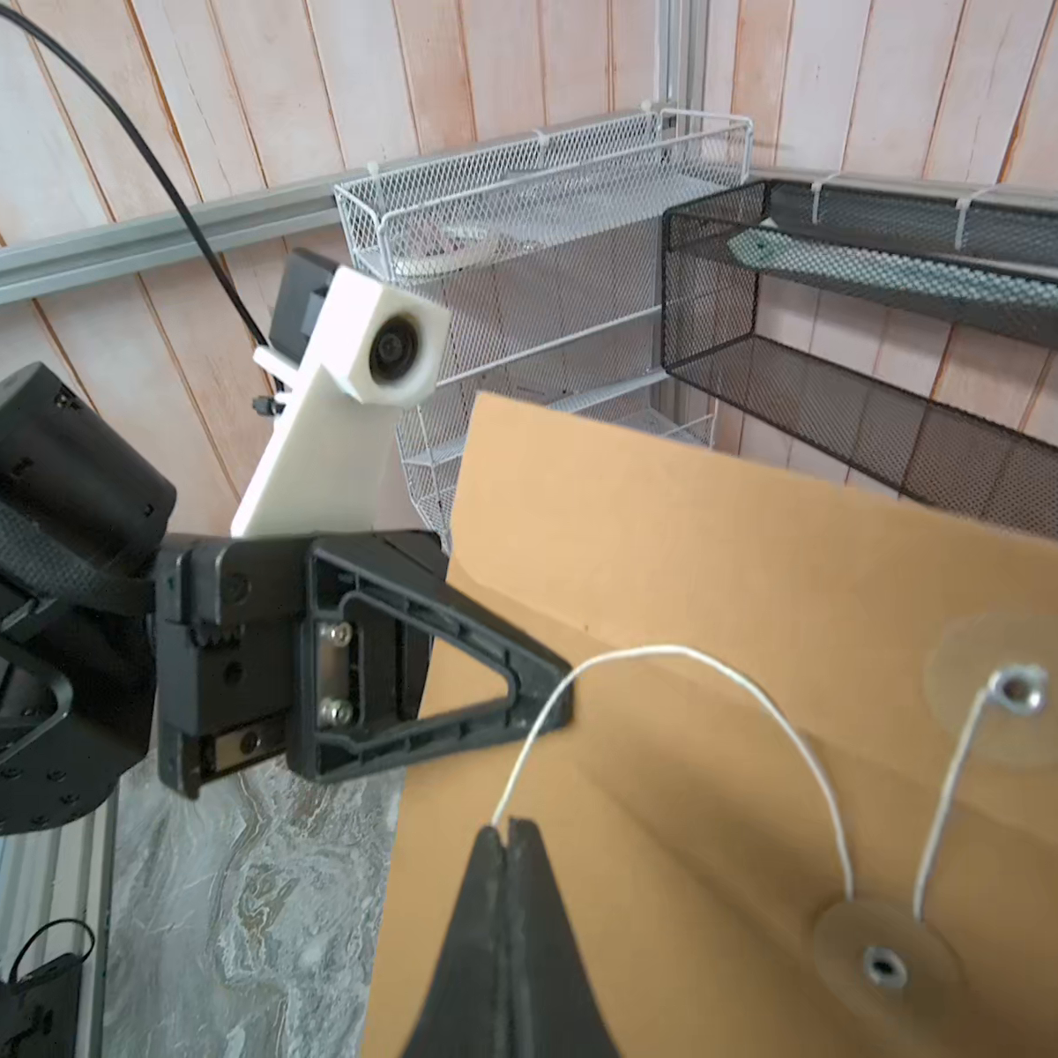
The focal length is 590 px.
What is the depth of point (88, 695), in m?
0.209
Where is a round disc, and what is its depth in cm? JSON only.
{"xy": [877, 949], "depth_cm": 10.9}
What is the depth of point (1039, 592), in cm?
9.1
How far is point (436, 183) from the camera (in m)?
0.503
